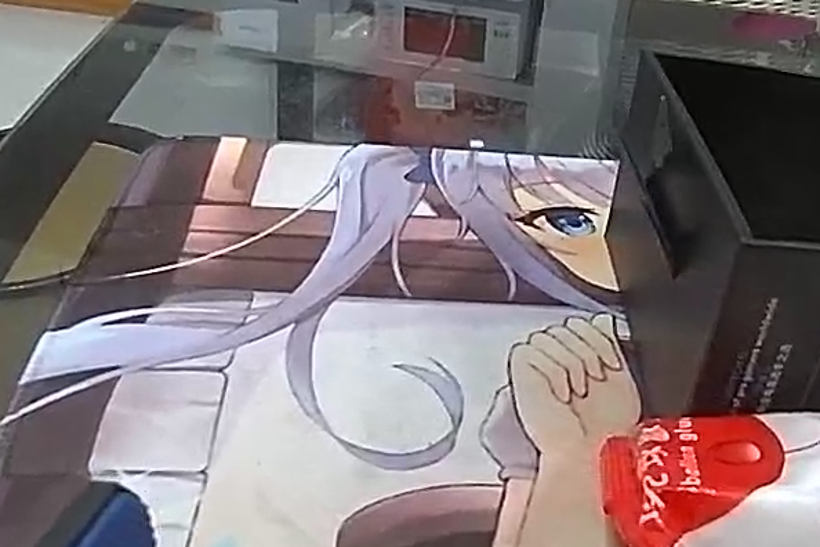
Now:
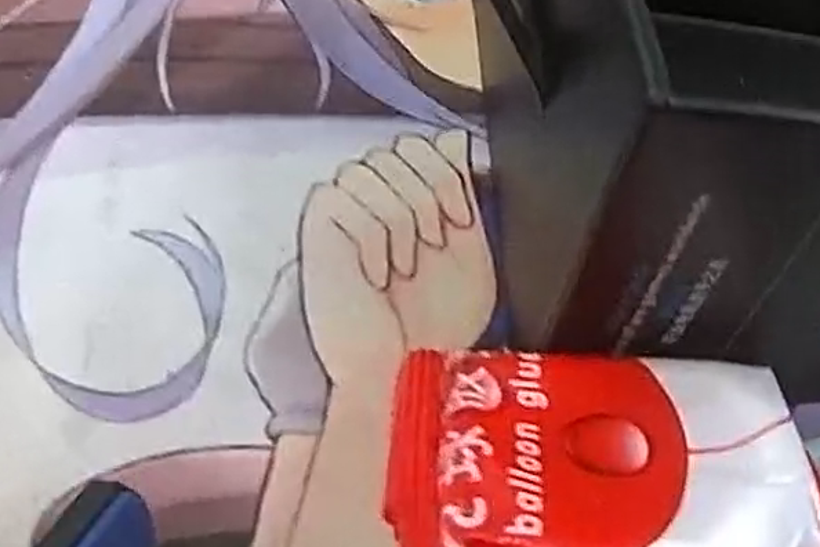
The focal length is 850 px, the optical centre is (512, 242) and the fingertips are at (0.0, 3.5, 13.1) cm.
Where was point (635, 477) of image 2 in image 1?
[754, 464]
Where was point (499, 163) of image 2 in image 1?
[635, 334]
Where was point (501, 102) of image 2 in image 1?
[633, 297]
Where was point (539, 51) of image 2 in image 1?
[669, 244]
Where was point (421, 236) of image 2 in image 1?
[589, 374]
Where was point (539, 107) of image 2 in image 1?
[669, 279]
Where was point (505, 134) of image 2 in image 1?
[638, 316]
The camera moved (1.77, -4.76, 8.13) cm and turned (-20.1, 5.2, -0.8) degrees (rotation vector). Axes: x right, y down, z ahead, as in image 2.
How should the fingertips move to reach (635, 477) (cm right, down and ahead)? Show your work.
Match in image 1: (754, 464)
Lens distortion: large, but it mostly cancels out here
Corrected for the turn = (754, 464) rotated by (20.1, -5.2, 0.8) degrees = (665, 162)
Shift in y = 162 − 477 = -315 px
Pixels from centre = 162 − 242 = -80 px
Depth = (focal length × move down − pixels from centre × move ahead) / shift = (850 × (-4.76) − (-80) × 8.13) / (-315) = (-4046 − (-650.4)) / (-315) = -3395.6 / (-315) = 10.8 cm
Right of the camera = (x − centre x) × depth / focal length = (635 − 512) × 10.8 / 850 = 1.6 cm
Down from the camera = (y − centre y) × depth / focal length = (477 − 242) × 10.8 / 850 = 3.0 cm
Offset = (right, down, depth) − fingertips = (1.6, 3.0, 10.8) − (0.0, 3.5, 13.1) = (1.6, -0.5, -2.3) cm
If I closed now, would that point be between the fingertips? yes
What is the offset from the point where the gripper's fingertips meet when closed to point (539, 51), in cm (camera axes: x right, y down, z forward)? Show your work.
Match in image 1: (669, 244)
Lens distortion: small
Corrected for the turn = (669, 244) rotated by (20.1, -5.2, 0.8) degrees = (599, -63)
Shift in y = -63 − 51 = -114 px
Pixels from centre = -63 − 242 = -305 px
Depth = (focal length × move down − pixels from centre × move ahead) / shift = (850 × (-4.76) − (-305) × 8.13) / (-114) = (-4046 − (-2479.65)) / (-114) = -1566.35 / (-114) = 13.7 cm
Right of the camera = (x − centre x) × depth / focal length = (539 − 512) × 13.7 / 850 = 0.4 cm
Down from the camera = (y − centre y) × depth / focal length = (51 − 242) × 13.7 / 850 = -3.1 cm
Offset = (right, down, depth) − fingertips = (0.4, -3.1, 13.7) − (0.0, 3.5, 13.1) = (0.4, -6.6, 0.6) cm
If I closed now, would that point be between the fingertips? no
